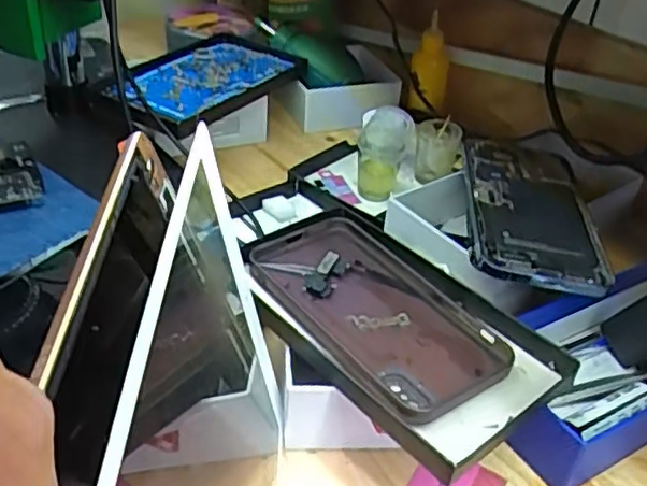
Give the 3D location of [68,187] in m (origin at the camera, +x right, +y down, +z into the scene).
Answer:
(-0.176, -0.038, 0.479)

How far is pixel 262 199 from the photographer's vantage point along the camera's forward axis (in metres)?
0.522

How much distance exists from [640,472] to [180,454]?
24.1 centimetres

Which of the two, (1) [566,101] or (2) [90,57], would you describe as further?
(2) [90,57]

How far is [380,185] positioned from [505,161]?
0.336ft

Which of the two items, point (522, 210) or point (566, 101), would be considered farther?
point (566, 101)

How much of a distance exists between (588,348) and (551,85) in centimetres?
20.8

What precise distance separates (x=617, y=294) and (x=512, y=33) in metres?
0.255

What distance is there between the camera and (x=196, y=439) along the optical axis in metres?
0.356

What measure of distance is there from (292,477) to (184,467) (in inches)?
2.66

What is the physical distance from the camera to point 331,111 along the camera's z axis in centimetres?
62.5

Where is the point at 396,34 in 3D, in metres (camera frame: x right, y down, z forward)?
(0.065, -0.186, 0.621)

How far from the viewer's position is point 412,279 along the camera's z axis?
392 millimetres

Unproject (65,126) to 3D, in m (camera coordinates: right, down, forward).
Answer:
(-0.213, -0.096, 0.573)

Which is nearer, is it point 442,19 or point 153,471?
point 153,471

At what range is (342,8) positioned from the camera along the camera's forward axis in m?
0.679

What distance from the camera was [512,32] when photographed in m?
0.583

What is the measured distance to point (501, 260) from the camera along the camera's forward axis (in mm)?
390

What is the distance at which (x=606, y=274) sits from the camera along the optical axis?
0.394 meters

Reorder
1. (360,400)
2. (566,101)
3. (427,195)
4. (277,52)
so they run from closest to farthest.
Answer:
(360,400) → (427,195) → (566,101) → (277,52)

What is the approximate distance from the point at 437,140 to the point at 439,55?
12.1 centimetres

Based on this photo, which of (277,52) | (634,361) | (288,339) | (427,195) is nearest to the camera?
(288,339)

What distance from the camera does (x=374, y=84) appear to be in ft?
2.009
